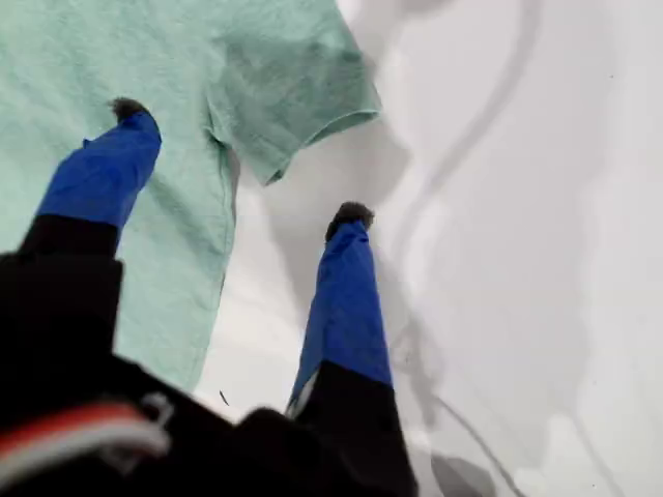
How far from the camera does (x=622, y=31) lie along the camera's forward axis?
197 mm

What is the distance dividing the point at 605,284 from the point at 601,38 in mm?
105

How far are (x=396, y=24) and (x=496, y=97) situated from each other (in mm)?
54

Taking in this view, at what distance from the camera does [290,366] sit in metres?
0.309

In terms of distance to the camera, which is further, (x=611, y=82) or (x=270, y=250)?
(x=270, y=250)

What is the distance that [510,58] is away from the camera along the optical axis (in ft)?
0.704

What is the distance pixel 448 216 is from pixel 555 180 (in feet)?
0.161

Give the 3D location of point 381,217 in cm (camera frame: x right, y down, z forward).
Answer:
(2.7, -1.5, 25.6)

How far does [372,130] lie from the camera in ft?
0.797

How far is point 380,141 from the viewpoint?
0.244 meters

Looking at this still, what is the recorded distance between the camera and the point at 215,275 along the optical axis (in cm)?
30.1

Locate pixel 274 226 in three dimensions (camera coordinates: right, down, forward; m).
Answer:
(-0.030, -0.012, 0.279)

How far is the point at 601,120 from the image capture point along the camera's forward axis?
0.692 ft

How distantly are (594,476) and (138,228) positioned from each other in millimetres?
283

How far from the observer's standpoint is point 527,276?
9.53 inches

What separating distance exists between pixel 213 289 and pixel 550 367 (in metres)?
0.189

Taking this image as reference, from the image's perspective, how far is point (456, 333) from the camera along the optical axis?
26.4 cm

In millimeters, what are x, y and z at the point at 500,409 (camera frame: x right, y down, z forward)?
(91, 85, 269)
